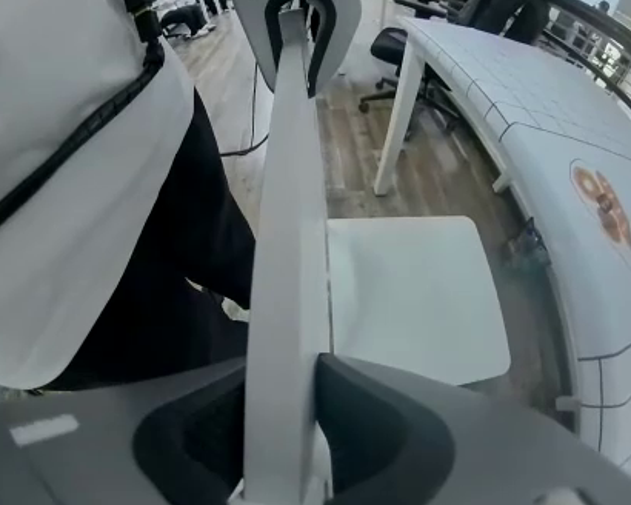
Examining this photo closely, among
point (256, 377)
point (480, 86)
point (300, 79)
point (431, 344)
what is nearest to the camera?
point (256, 377)

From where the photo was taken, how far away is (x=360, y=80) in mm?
1621

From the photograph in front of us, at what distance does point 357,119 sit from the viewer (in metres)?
1.389

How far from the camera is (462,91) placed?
1.090 feet

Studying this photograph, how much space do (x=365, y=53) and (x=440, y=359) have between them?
2680 mm

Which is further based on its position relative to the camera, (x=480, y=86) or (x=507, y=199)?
(x=507, y=199)

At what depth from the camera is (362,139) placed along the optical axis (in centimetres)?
130.0

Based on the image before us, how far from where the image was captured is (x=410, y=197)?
3.647ft

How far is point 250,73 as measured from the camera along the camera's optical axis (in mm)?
1783

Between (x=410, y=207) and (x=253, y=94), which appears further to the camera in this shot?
(x=253, y=94)

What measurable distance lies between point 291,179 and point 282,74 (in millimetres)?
98

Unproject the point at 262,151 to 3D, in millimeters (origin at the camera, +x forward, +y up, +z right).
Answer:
(1285, 598, -309)

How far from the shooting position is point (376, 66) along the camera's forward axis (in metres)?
1.736

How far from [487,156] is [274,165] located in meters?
1.655

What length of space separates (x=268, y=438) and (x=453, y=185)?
54.20 inches

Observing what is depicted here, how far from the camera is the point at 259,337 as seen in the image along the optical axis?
8.4 cm

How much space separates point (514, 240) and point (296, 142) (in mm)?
1260

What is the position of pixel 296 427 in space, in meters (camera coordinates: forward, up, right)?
(0.068, -0.059, -0.006)

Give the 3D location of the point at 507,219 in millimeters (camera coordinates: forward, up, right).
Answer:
(1038, 165, 1008)

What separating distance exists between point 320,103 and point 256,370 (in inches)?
70.11

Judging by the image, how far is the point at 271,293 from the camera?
0.305 feet

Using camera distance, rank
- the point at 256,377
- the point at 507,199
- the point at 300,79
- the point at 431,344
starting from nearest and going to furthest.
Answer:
1. the point at 256,377
2. the point at 300,79
3. the point at 431,344
4. the point at 507,199

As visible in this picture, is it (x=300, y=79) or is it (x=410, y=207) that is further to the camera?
(x=410, y=207)
